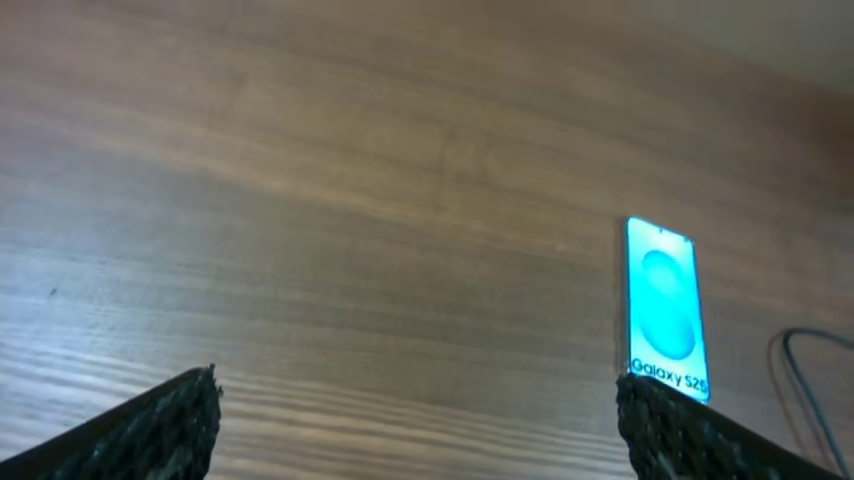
* **hand lateral shift for the phone:** right 191 mm
* **measured depth of the phone:** 350 mm
